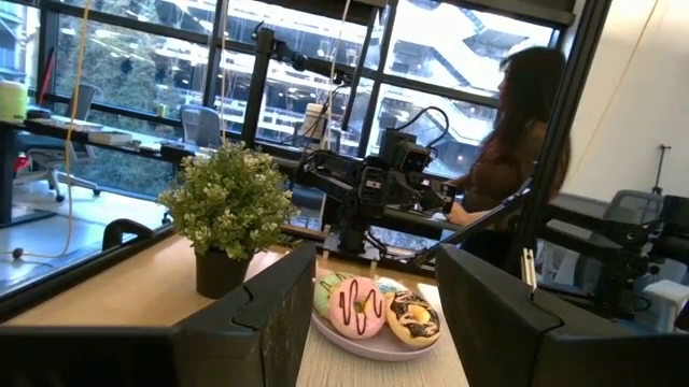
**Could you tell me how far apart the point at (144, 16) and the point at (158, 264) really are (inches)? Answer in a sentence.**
The point at (144, 16) and the point at (158, 264) are 142.2 inches apart.

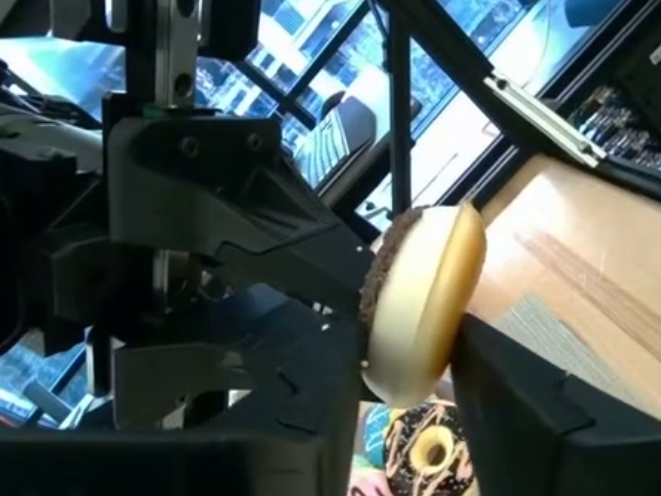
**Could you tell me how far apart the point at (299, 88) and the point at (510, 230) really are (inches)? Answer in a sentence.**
The point at (299, 88) and the point at (510, 230) are 78.1 inches apart.

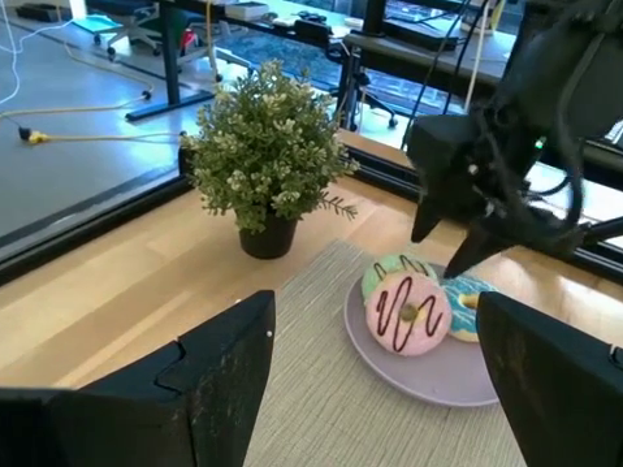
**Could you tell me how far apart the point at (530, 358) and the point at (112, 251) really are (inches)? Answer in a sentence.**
The point at (530, 358) and the point at (112, 251) are 20.7 inches apart.

